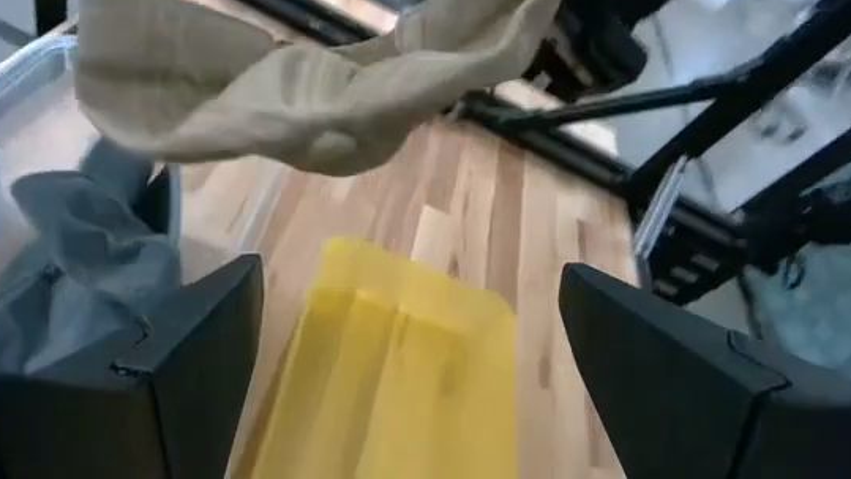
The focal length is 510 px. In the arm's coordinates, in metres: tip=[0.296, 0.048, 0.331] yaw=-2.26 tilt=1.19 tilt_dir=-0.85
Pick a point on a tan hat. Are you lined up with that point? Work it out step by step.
Tan hat: at (319, 84)
Going straight down, the gripper lands: below the picture
Gap right in the picture ~ -0.029 m
Gap up in the picture ~ 0.092 m
Picture right, in the arm's axes = (cos(yaw), sin(yaw)) = (cos(-2.26), sin(-2.26)) = (-0.636, -0.772)
Picture up, in the arm's axes = (-sin(yaw), cos(yaw)) = (0.772, -0.636)
Move = gap right * picture right + gap up * picture up = -0.029 * (-0.636, -0.772) + 0.092 * (0.772, -0.636) = (0.089, -0.036) m
New position = tip + move = (0.296, 0.048) + (0.089, -0.036) = (0.385, 0.012) m
Distance to move = sqrt(0.089**2 + (-0.036)**2) = 0.096 m
Lined up (within 0.02 m)? 0.096 >= 0.02, so no
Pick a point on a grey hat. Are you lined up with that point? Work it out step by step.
Grey hat: at (90, 226)
Going straight down, the gripper lands: below the picture
Gap right in the picture ~ -0.112 m
Gap up in the picture ~ 0.109 m
Picture right, in the arm's axes = (cos(yaw), sin(yaw)) = (cos(-2.26), sin(-2.26)) = (-0.636, -0.772)
Picture up, in the arm's axes = (-sin(yaw), cos(yaw)) = (0.772, -0.636)
Move = gap right * picture right + gap up * picture up = -0.112 * (-0.636, -0.772) + 0.109 * (0.772, -0.636) = (0.155, 0.017) m
New position = tip + move = (0.296, 0.048) + (0.155, 0.017) = (0.451, 0.065) m
Distance to move = sqrt(0.155**2 + 0.017**2) = 0.156 m
Lined up (within 0.02 m)? 0.156 >= 0.02, so no
